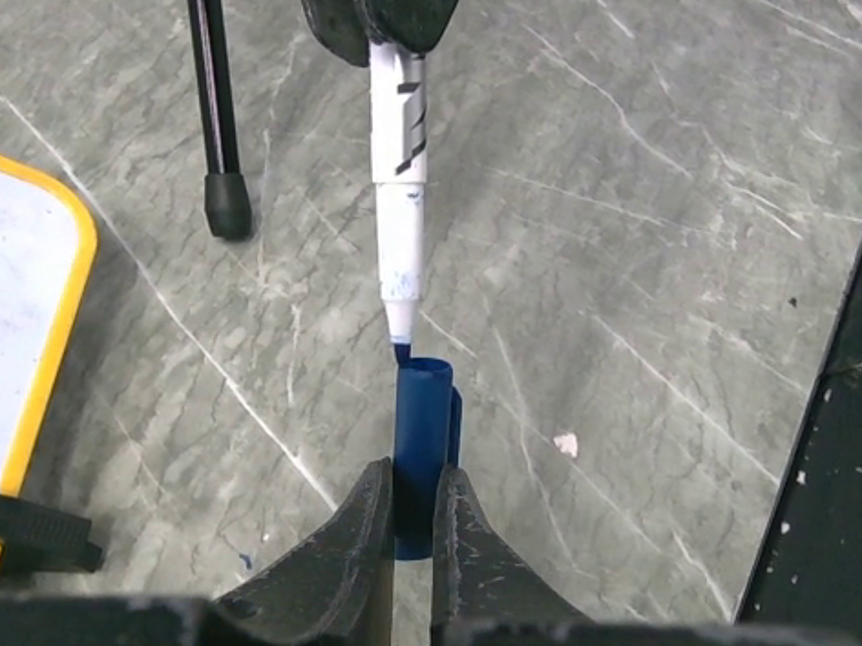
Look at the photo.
Prompt: What is the true length of the marker at (x=395, y=70), not its size in pixels? Give it in inches.
Response: close to 2.2 inches

